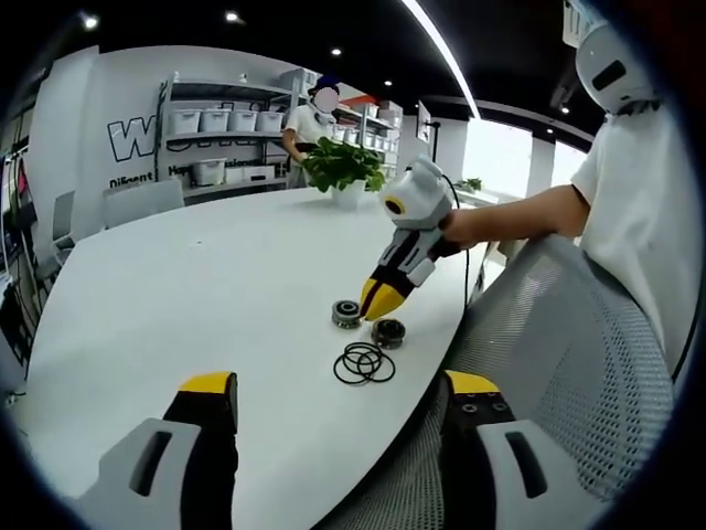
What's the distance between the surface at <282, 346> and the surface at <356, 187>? About 81 centimeters
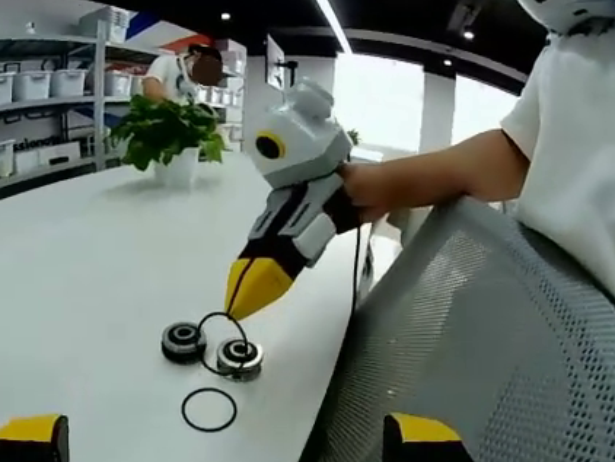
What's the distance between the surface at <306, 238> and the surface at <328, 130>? About 9 centimeters
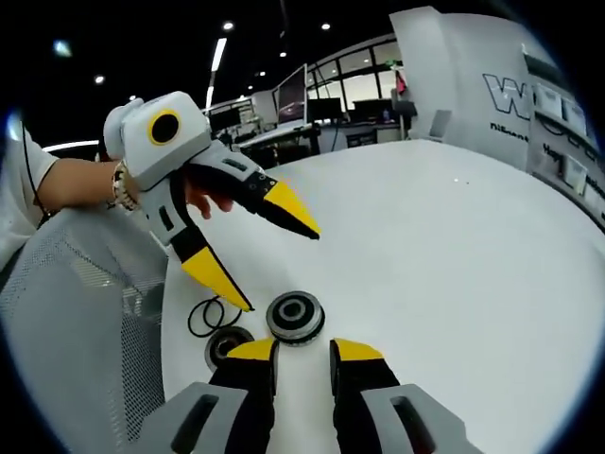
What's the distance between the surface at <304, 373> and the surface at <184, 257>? About 11 centimeters
